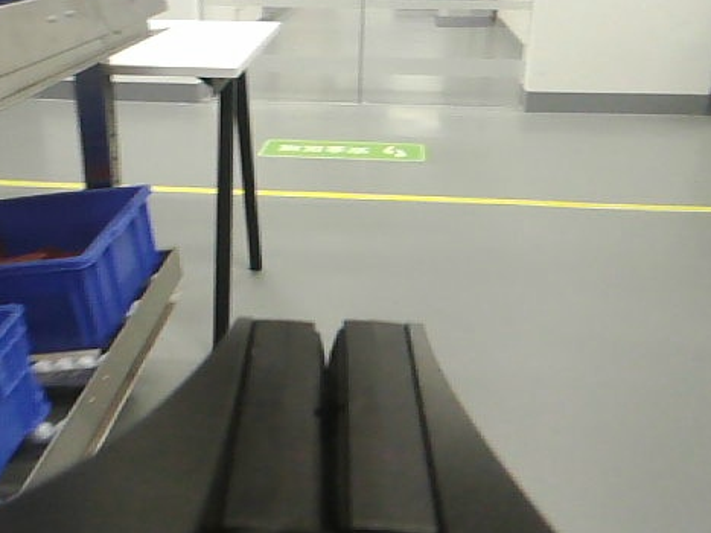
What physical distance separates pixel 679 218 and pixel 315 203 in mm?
1317

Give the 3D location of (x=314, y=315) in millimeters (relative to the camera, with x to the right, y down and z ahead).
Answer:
(-111, 132, 2033)

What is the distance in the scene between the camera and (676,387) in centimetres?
184.8

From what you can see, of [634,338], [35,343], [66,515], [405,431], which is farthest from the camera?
[634,338]

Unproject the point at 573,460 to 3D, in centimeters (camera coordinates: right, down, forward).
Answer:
(43.6, 38.9, 159.2)

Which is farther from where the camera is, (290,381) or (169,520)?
(290,381)

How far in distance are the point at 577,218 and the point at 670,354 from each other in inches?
34.45

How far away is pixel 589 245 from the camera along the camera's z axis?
8.335ft

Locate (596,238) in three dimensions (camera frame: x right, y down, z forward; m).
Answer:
(0.811, -0.099, 2.610)

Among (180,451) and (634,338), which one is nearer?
(180,451)

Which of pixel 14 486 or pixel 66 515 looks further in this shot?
pixel 14 486

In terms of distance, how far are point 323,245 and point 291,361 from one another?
2.322 meters

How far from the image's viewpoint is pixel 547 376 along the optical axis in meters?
1.854

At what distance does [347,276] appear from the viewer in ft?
7.367

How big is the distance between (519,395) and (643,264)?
2.948 ft

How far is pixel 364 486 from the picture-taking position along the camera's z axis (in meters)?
0.083

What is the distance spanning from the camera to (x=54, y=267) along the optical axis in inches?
42.49

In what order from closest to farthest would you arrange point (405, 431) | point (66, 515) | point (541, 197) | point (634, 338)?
1. point (66, 515)
2. point (405, 431)
3. point (634, 338)
4. point (541, 197)

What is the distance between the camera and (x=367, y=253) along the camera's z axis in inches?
94.38

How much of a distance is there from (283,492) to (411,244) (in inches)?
94.62

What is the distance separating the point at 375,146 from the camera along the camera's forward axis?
3.415 meters

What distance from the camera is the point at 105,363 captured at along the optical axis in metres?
1.151
